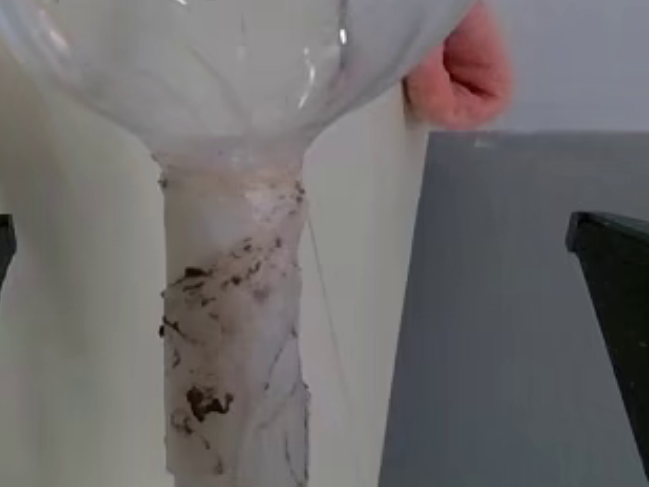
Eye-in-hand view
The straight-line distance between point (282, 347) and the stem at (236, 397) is 8 millimeters.
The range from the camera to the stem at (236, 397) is 95 millimeters.
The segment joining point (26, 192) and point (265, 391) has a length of 45 millimeters.
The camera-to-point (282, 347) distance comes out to 97 millimeters.
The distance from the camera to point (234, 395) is 95 millimeters.
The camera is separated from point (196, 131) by 96 millimeters.
